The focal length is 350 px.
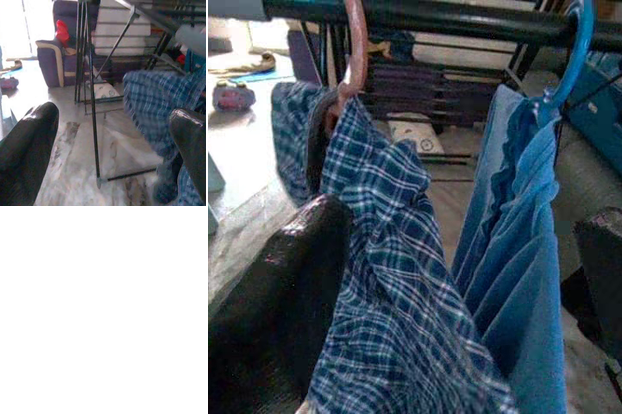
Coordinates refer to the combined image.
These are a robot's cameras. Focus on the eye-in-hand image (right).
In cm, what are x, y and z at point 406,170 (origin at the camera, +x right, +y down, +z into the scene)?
(-0.5, -2.2, 21.9)

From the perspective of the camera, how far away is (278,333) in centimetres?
6.2

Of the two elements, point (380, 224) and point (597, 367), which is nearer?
point (380, 224)

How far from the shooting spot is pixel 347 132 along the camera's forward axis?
0.215m

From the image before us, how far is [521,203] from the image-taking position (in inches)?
7.91

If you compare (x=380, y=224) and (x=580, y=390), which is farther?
(x=580, y=390)

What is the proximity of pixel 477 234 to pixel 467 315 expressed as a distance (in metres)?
0.091

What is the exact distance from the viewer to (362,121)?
219mm

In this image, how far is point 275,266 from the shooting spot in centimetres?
6.6

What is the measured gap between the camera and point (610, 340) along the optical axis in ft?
0.283

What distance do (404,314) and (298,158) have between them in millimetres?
159

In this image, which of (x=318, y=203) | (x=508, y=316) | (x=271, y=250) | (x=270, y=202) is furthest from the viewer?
(x=270, y=202)

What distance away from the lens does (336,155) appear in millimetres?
219

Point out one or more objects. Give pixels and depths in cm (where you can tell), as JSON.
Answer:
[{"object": "blue hanger", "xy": [580, 49]}, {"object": "plain blue garment", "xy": [519, 259], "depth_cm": 18.6}]

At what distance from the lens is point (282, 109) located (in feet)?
0.950

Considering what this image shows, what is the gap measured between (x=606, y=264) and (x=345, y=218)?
0.223 ft

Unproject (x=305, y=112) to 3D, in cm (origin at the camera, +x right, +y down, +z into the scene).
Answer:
(-8.2, -7.1, 26.6)

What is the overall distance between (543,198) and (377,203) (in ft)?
0.317
